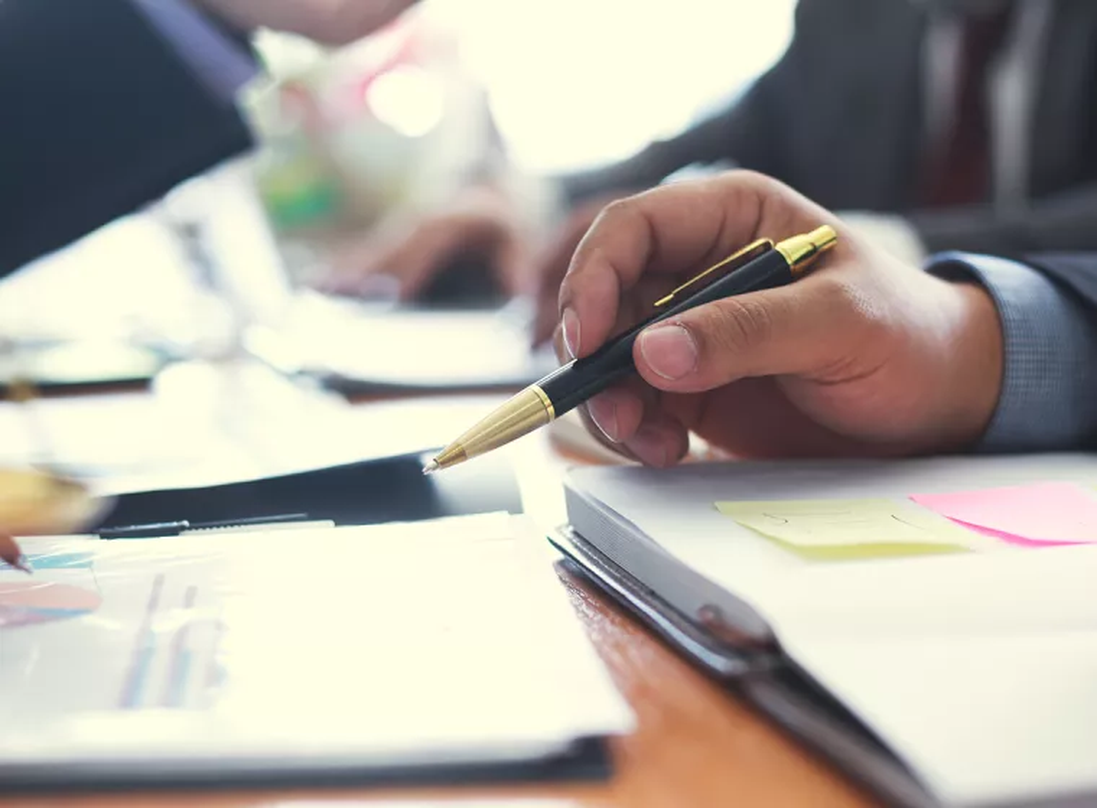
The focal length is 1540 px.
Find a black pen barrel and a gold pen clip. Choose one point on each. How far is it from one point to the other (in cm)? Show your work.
Black pen barrel: pixel (619, 348), depth ≈ 43.0 cm
Gold pen clip: pixel (722, 266), depth ≈ 43.8 cm
Offset in the image plane ≈ 3.8 cm
Depth offset = 43.8 − 43.0 = 0.8 cm
Distance = √(offset in the image plane² + depth offset²) = √(3.8² + 0.8²) = 3.9 cm
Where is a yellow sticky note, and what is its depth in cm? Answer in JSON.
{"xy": [849, 528], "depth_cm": 38.3}
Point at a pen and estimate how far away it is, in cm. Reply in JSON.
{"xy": [619, 349], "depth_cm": 43.0}
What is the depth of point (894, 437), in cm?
46.8
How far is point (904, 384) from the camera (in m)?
0.45
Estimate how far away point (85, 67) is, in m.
0.58
